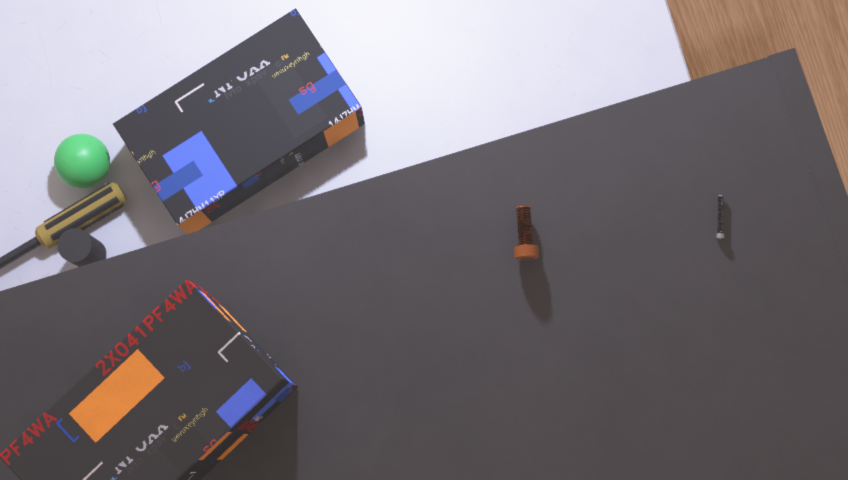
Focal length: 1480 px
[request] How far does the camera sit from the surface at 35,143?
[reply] 1182 millimetres
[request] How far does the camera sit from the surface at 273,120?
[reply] 1123 millimetres
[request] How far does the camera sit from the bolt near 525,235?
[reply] 760 millimetres
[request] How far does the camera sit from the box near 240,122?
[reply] 1123 millimetres
